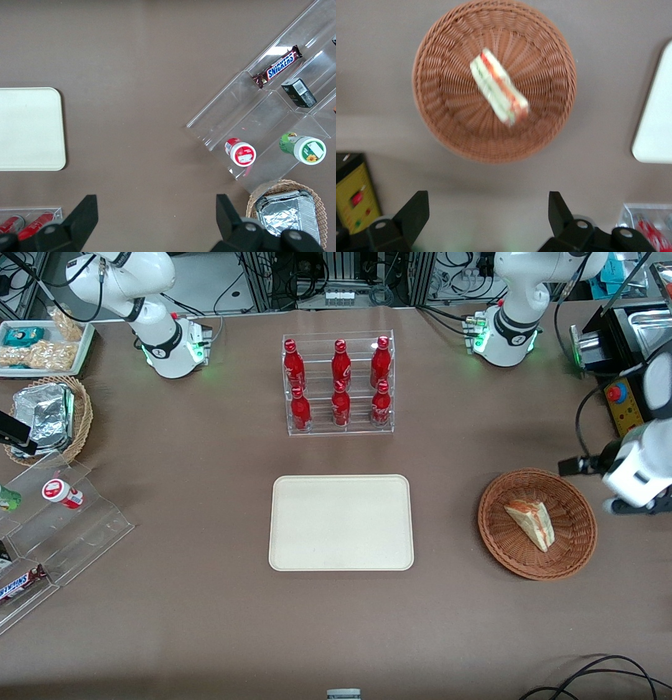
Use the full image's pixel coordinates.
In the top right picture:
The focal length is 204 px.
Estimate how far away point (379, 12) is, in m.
0.368
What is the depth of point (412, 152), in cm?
47.7
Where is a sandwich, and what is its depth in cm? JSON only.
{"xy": [499, 86], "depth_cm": 32.1}
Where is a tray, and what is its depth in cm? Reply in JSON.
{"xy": [656, 132], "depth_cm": 44.4}
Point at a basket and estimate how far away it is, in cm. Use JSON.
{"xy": [441, 126], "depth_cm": 40.6}
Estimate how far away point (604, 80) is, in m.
0.407
